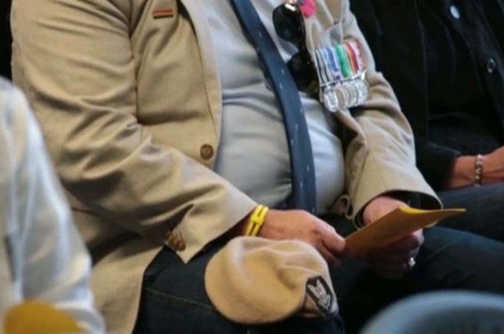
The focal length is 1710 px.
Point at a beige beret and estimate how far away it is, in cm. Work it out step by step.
Position in the image: (269, 281)
Edge pixels: (205, 275), (331, 286)
Apparent size = √((331 - 205)² + (286 - 275)²) = 126 px
Actual size ≈ 18.2 cm
Depth = focal length × actual size / apparent size = 1710 × 18.2 / 126 = 247.0 cm
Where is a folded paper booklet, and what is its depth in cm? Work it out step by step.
Position in the image: (394, 228)
Edge pixels: (346, 246), (464, 209)
Apparent size = √((464 - 346)² + (246 - 209)²) = 124 px
Actual size ≈ 19.0 cm
Depth = focal length × actual size / apparent size = 1710 × 19.0 / 124 = 262.0 cm
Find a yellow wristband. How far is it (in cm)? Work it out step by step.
Position in the image: (256, 220)
Edge pixels: (248, 235), (263, 206)
Apparent size = √((263 - 248)² + (235 - 206)²) = 33 px
Actual size ≈ 5.2 cm
Depth = focal length × actual size / apparent size = 1710 × 5.2 / 33 = 269.5 cm
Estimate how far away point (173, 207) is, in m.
2.633
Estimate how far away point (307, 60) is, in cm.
285.0
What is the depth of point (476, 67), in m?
3.367
